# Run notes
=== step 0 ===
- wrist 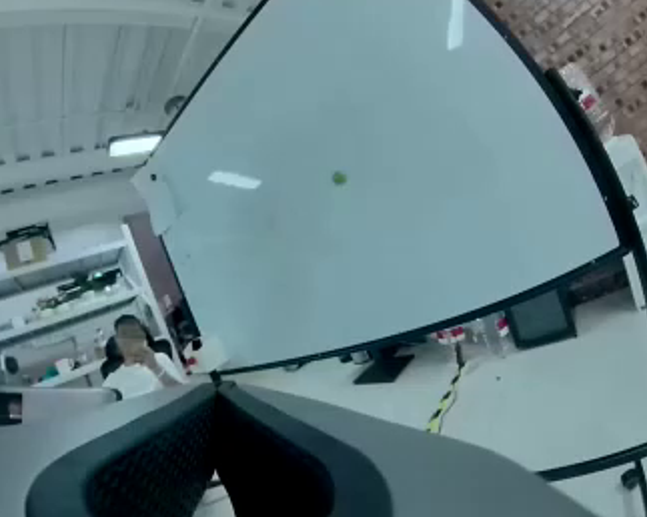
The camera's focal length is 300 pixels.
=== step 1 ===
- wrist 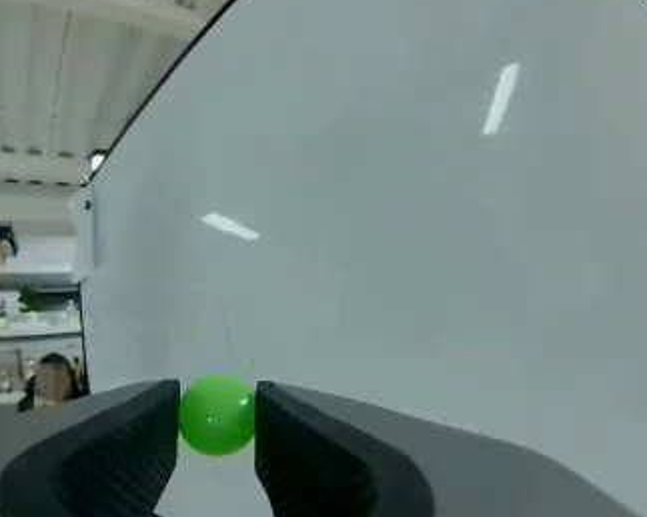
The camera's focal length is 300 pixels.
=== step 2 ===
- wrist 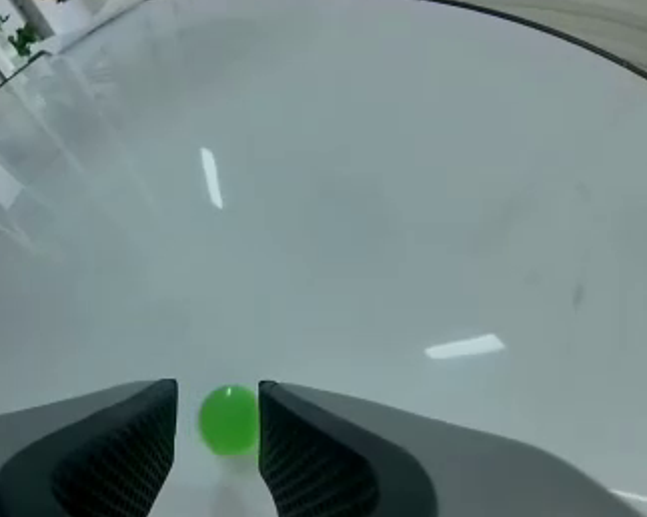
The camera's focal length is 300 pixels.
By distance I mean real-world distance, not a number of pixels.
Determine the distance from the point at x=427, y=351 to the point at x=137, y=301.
approx. 0.163 metres

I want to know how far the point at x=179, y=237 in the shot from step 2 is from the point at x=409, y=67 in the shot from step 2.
approx. 0.262 metres

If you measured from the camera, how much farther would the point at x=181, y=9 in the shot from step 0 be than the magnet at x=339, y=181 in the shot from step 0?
approx. 0.713 metres

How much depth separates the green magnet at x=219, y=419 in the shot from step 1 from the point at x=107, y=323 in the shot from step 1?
approx. 0.514 metres

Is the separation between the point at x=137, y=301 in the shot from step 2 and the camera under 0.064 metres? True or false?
false

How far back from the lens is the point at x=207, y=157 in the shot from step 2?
approx. 0.216 metres

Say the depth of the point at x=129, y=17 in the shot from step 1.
approx. 1.062 metres

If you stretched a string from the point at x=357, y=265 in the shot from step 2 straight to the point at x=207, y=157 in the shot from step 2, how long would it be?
approx. 0.143 metres

